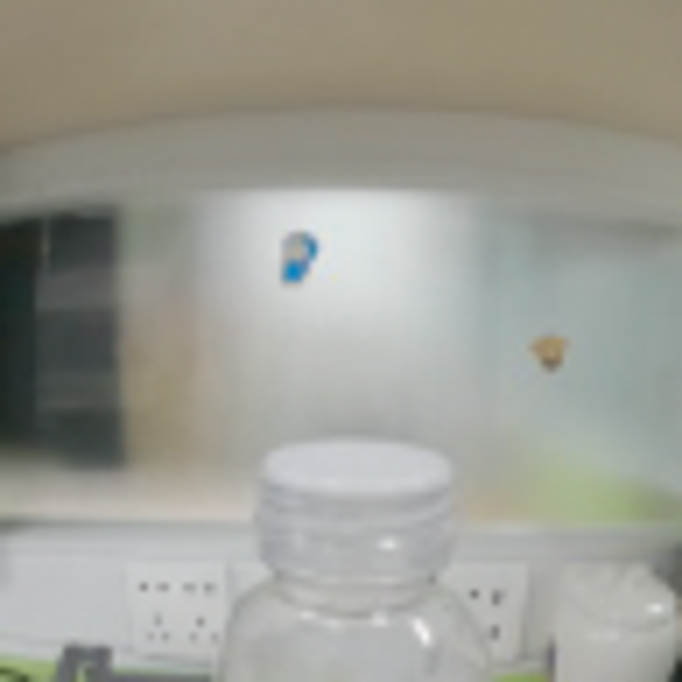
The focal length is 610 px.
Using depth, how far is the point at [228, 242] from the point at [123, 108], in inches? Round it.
5
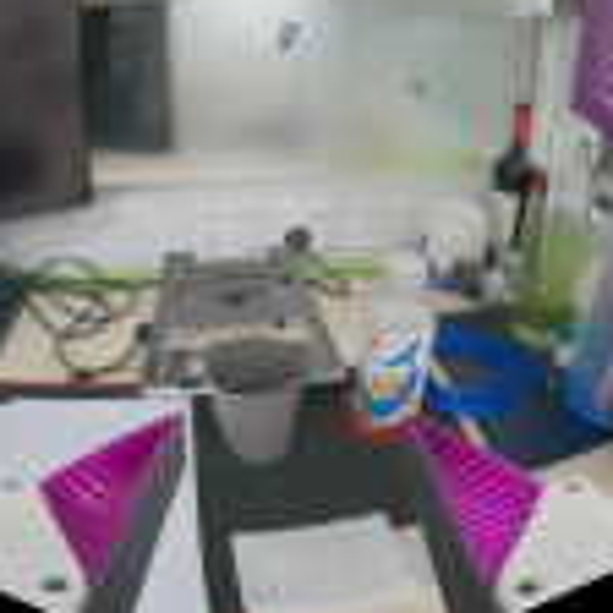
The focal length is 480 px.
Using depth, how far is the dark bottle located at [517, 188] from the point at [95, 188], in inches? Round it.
24
